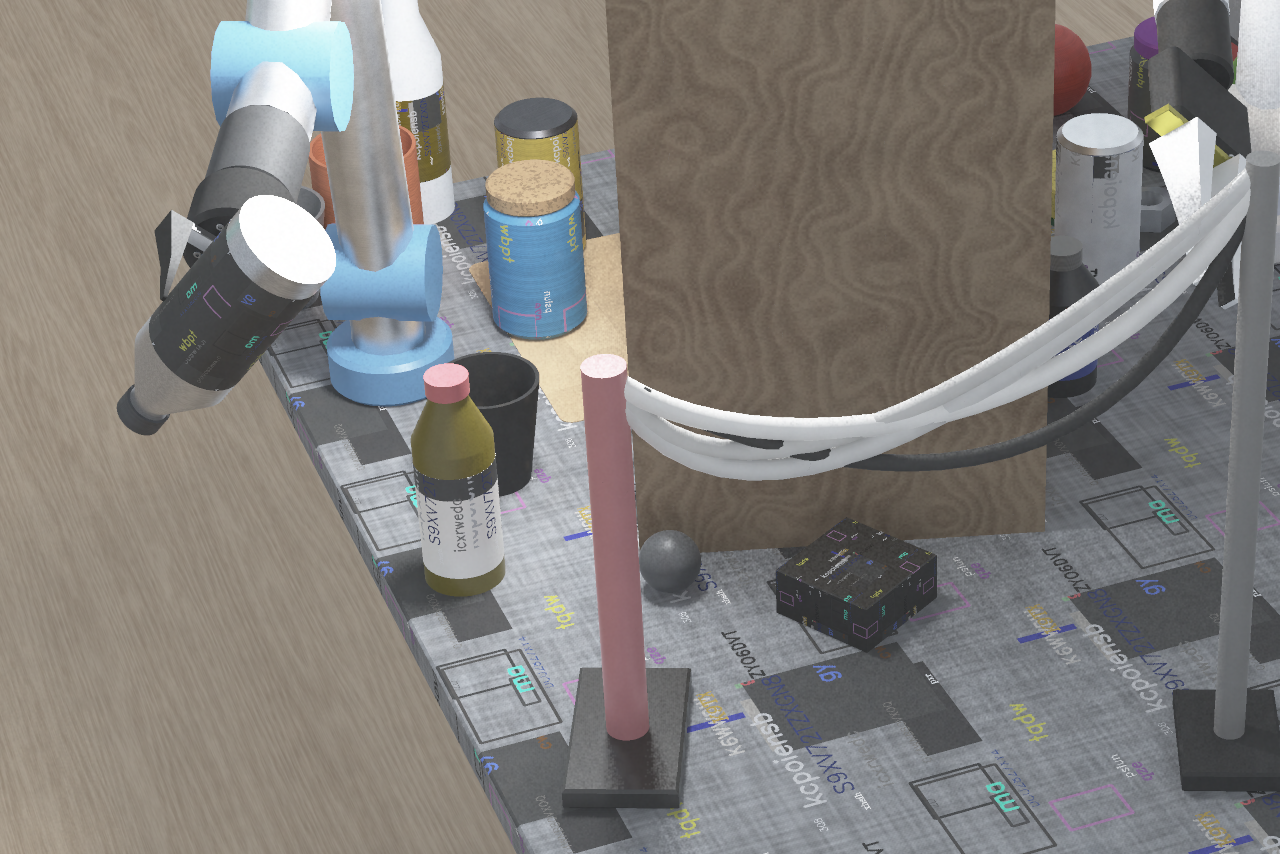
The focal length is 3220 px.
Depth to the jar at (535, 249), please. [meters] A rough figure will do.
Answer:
2.4 m
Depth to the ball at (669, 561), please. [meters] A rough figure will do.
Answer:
2.2 m
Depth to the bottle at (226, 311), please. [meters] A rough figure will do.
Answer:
1.9 m
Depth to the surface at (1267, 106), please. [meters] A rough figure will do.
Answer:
2.5 m
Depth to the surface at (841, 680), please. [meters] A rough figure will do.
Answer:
2.1 m
